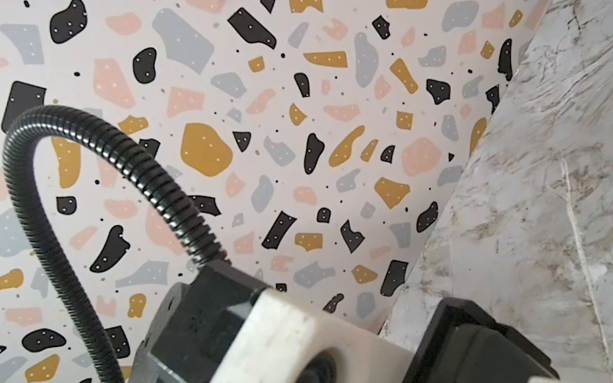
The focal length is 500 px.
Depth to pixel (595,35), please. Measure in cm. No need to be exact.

53 cm.

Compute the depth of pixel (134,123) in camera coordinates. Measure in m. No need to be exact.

0.61 m.

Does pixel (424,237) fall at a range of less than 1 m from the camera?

Yes.

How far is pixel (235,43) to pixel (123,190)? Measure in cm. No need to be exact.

21 cm.

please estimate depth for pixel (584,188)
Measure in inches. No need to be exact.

18 in.

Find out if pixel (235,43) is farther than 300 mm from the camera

Yes.

